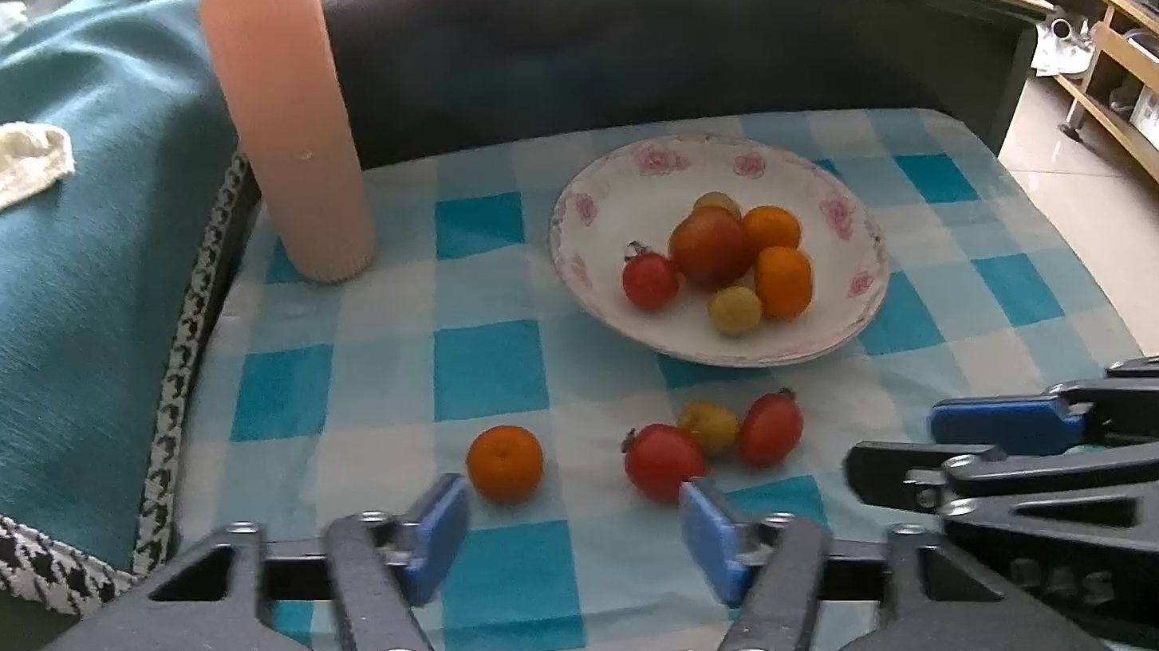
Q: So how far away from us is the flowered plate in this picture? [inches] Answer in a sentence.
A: The flowered plate is at a depth of 14 in.
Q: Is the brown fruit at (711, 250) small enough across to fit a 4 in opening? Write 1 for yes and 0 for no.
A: 1
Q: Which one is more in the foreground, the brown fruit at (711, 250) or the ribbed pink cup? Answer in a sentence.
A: Between the ribbed pink cup and the brown fruit at (711, 250), the nearer to the camera turns out to be the ribbed pink cup.
